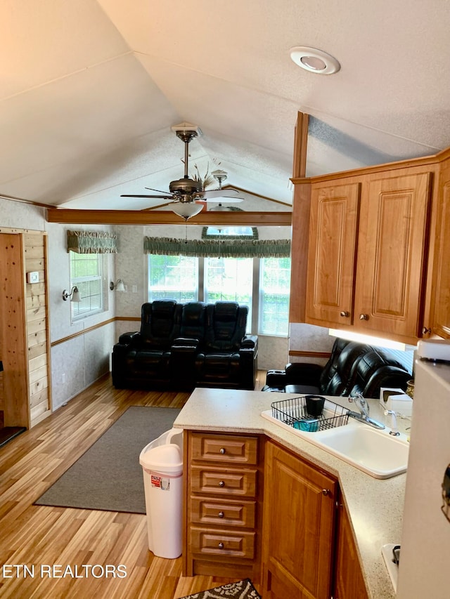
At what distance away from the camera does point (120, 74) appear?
2.58 meters

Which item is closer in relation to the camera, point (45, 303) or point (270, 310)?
point (45, 303)

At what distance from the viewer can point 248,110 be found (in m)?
2.65

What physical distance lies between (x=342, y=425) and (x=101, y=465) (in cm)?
245

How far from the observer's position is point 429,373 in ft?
2.44

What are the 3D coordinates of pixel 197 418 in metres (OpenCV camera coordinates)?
(-0.15, 0.68, 2.45)

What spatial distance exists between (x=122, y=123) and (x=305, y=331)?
302cm

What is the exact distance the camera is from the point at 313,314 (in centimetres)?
234

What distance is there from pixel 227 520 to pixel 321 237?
1.68m

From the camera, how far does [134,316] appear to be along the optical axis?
7.44m

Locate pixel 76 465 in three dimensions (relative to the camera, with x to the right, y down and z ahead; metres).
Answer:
(-1.33, 1.49, 3.88)

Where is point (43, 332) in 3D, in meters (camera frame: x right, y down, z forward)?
(-2.06, 0.38, 4.92)

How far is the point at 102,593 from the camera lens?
2461 millimetres

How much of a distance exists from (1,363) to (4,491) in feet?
4.46

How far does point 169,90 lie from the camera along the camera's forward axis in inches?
115

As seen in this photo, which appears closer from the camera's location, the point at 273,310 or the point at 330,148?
the point at 330,148

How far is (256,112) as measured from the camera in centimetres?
264

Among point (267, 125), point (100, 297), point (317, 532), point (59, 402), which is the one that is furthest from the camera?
point (100, 297)

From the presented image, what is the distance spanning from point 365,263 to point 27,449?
3.73 metres

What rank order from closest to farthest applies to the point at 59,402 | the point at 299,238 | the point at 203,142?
the point at 299,238
the point at 203,142
the point at 59,402

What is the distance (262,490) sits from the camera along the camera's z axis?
7.95 feet

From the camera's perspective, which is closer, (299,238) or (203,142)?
(299,238)

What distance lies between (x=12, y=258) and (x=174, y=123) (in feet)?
7.18
